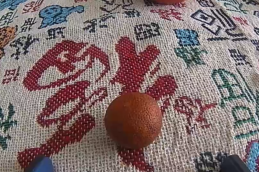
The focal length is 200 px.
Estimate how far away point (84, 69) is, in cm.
15.5
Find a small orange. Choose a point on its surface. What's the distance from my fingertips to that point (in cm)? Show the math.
Where the fingertips would meet: pixel (137, 155), depth ≈ 12.9 cm
Small orange: pixel (133, 121), depth ≈ 10.3 cm
Forward = object depth - fingertip depth = 10.3 - 12.9 = -2.6 cm
Right of the fingertips ≈ -0.2 cm
Down from the fingertips ≈ -2.6 cm
Straight-line distance = √(forward² + right² + down²) = √((-2.6)² + (-0.2)² + (-2.6)²) = 3.7 cm
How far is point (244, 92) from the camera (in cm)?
14.2
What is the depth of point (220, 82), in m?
0.148
